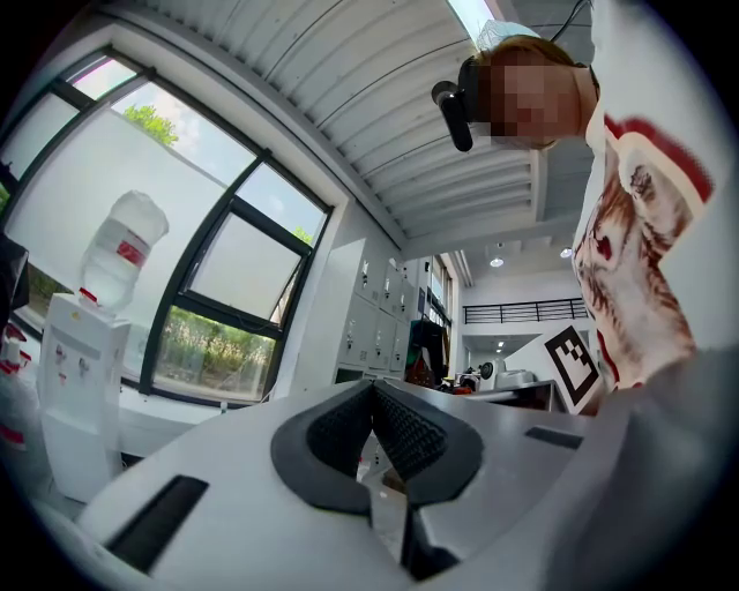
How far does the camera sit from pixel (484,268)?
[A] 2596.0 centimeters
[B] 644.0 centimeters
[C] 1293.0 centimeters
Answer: B
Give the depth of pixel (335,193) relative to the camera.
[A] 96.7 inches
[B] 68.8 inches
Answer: B
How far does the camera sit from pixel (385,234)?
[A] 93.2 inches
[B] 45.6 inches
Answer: A
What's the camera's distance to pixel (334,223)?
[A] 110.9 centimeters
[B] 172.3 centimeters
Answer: B
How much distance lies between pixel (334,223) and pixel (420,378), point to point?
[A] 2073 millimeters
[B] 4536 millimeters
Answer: A
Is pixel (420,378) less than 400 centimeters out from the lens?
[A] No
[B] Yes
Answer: B
